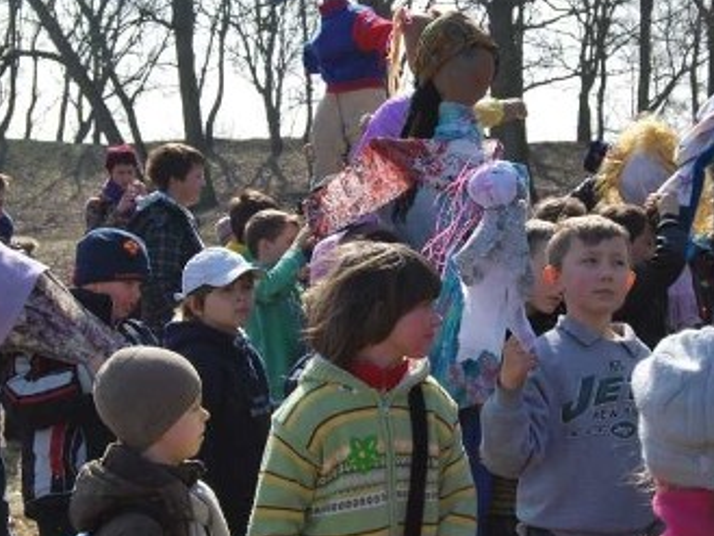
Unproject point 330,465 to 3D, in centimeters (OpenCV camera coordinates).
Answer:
(-6, 46, 332)

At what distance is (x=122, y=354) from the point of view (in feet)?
11.3

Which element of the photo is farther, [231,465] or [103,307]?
[103,307]

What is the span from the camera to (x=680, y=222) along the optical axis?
17.1 ft

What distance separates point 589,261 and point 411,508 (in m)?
0.92

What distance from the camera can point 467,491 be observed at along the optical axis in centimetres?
353

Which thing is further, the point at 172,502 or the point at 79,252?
the point at 79,252

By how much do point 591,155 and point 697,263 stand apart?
1.05 m

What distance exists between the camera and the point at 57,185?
33592 mm

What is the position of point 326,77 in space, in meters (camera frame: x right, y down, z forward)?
(-0.15, -0.97, 7.15)

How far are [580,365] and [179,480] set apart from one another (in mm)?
1188

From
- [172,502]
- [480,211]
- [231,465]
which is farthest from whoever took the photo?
[231,465]

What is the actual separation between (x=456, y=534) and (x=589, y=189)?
168 inches

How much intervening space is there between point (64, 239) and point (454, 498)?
24.3 metres

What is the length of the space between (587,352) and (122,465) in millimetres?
1348

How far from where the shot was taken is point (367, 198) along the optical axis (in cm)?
427

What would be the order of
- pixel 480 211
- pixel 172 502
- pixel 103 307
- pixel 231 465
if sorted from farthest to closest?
pixel 103 307, pixel 231 465, pixel 480 211, pixel 172 502

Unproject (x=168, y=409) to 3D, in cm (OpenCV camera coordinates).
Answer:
(-44, 33, 335)

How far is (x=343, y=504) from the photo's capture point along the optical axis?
334 cm

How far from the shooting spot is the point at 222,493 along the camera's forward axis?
4.84 metres

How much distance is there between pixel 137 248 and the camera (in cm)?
568

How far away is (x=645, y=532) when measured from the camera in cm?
389

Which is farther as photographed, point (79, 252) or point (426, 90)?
point (79, 252)
